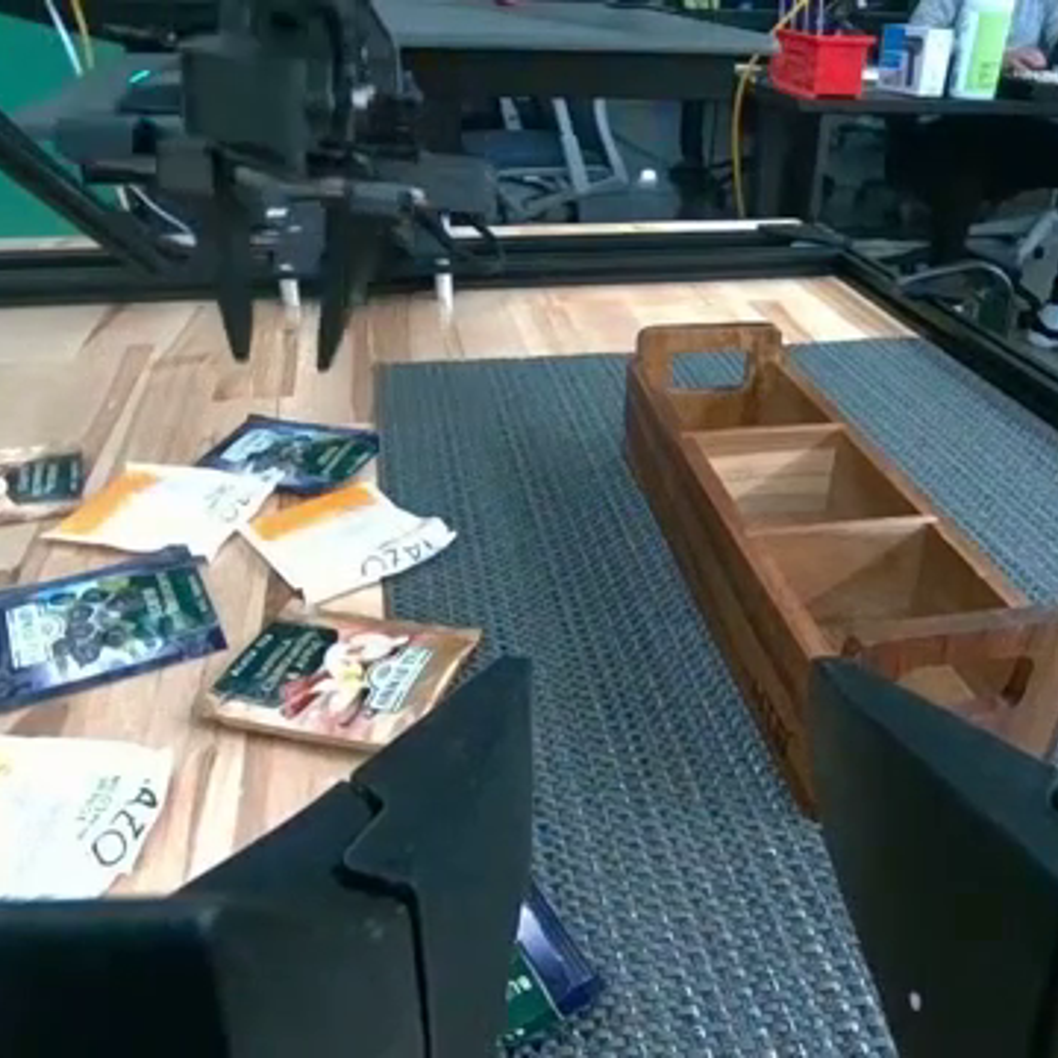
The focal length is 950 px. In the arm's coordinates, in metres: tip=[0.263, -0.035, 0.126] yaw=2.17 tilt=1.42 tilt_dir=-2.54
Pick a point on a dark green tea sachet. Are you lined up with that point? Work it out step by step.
Dark green tea sachet: pixel (113, 621)
Going straight down, the gripper lands: below the image
Gap right in the image ≈ -0.186 m
Gap up in the image ≈ 0.198 m
Image right, in the arm's axes = (cos(yaw), sin(yaw)) = (cos(2.17), sin(2.17)) = (-0.564, 0.826)
Image up, in the arm's axes = (-sin(yaw), cos(yaw)) = (-0.826, -0.564)
Move = gap right × image right + gap up × image up = -0.186 × (-0.564, 0.826) + 0.198 × (-0.826, -0.564) = (-0.059, -0.265) m
Target = tip + move = (0.263, -0.035) + (-0.059, -0.265) = (0.204, -0.300) m
Distance to move = √((-0.059)² + (-0.265)²) = 0.271 m
Lined up (within 0.02 m)? 0.271 ≥ 0.02, so no
